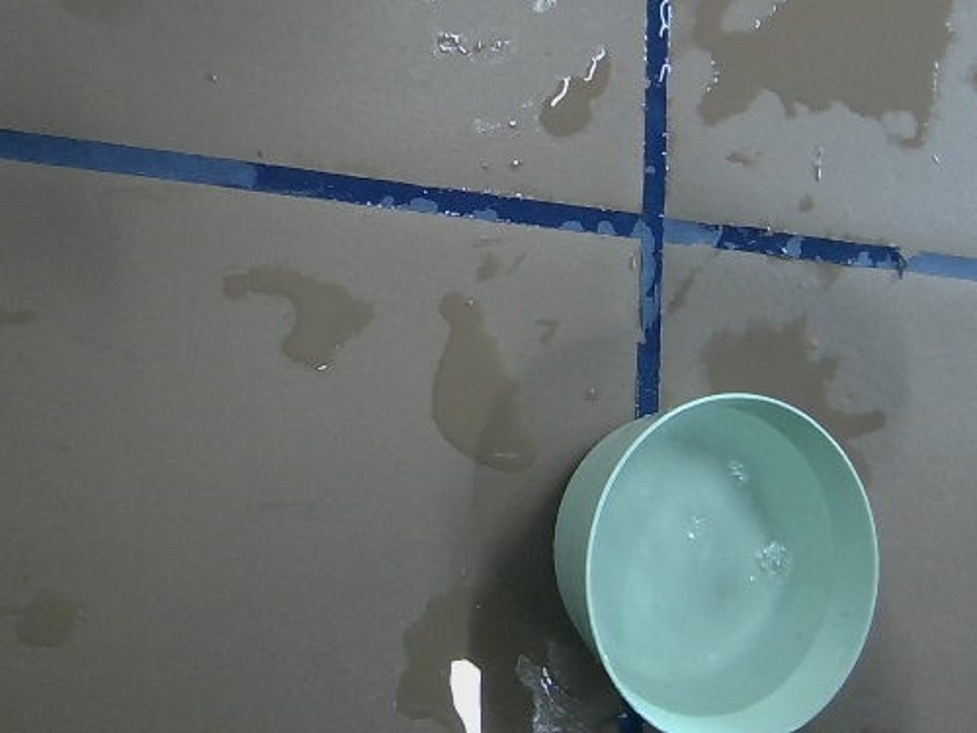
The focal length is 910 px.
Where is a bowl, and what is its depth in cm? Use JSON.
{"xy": [716, 558], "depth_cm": 35.0}
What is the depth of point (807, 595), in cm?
34.5
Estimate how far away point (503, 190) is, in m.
0.347
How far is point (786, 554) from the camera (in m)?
0.352
